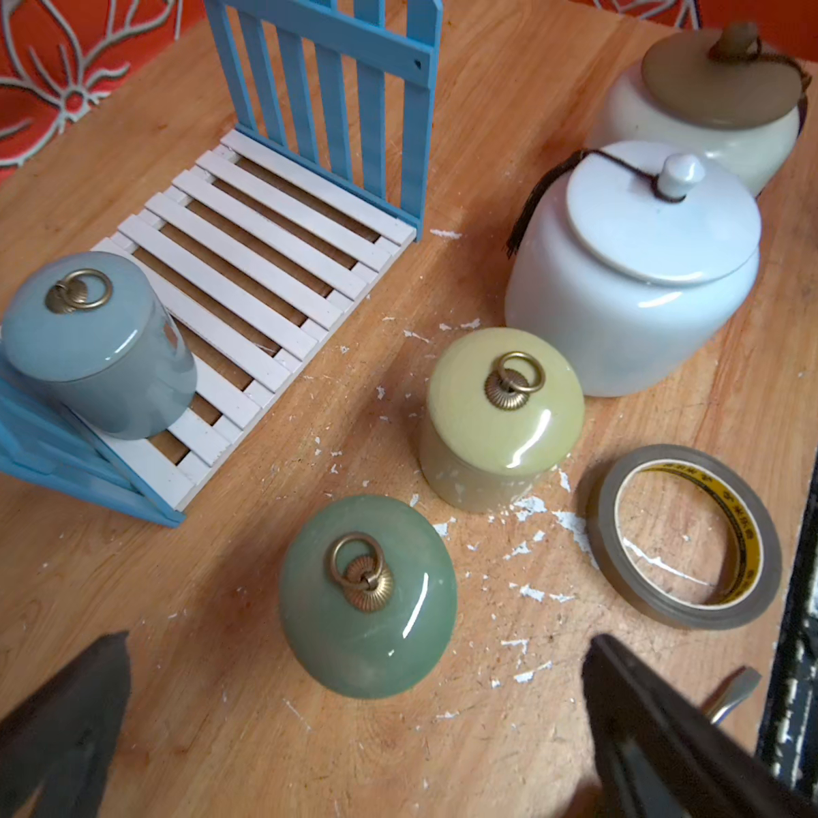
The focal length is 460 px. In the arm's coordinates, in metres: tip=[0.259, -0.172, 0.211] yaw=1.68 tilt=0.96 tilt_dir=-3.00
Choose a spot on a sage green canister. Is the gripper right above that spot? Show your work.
Sage green canister: pixel (367, 583)
Going straight down, the gripper lands at: (366, 656)
Gap right in the picture ~ 0.001 m
Gap up in the picture ~ 0.025 m
Picture right, in the arm's axes = (cos(yaw), sin(yaw)) = (cos(1.68), sin(1.68)) = (-0.109, 0.994)
Picture up, in the arm's axes = (-sin(yaw), cos(yaw)) = (-0.994, -0.109)
Move = gap right * picture right + gap up * picture up = 0.001 * (-0.109, 0.994) + 0.025 * (-0.994, -0.109) = (-0.025, -0.002) m
Goal = tip + move = (0.259, -0.172) + (-0.025, -0.002) = (0.234, -0.174) m
Length of the move = sqrt((-0.025)**2 + (-0.002)**2) = 0.025 m
Lined up (within 0.02 m)? 0.025 >= 0.02, so no
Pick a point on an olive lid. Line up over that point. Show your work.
Olive lid: pixel (712, 75)
Going straight down, the gripper lands at: (366, 656)
Gap right in the picture ~ 0.236 m
Gap up in the picture ~ 0.314 m
Picture right, in the arm's axes = (cos(yaw), sin(yaw)) = (cos(1.68), sin(1.68)) = (-0.109, 0.994)
Picture up, in the arm's axes = (-sin(yaw), cos(yaw)) = (-0.994, -0.109)
Move = gap right * picture right + gap up * picture up = 0.236 * (-0.109, 0.994) + 0.314 * (-0.994, -0.109) = (-0.338, 0.200) m
Goal = tip + move = (0.259, -0.172) + (-0.338, 0.200) = (-0.079, 0.028) m
Length of the move = sqrt((-0.338)**2 + 0.200**2) = 0.393 m
Lined up before the move (within 0.02 m)? 0.393 >= 0.02, so no
